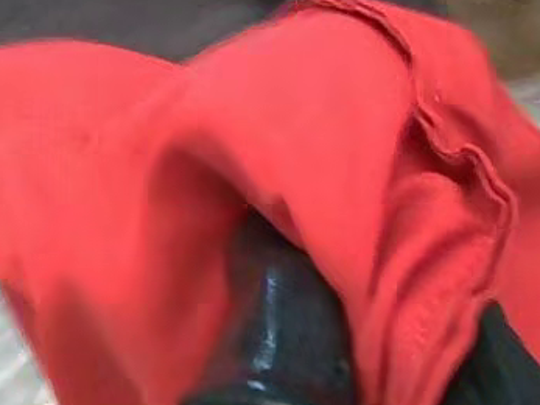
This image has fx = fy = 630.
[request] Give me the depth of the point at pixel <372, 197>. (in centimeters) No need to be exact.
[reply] 7
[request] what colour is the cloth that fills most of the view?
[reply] bright red
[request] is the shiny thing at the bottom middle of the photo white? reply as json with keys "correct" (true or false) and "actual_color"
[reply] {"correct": false, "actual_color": "black"}
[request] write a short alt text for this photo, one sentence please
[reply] a blurry close-up of draped, folded fabric with a visible seam and a shiny dark object poking out beneath it.
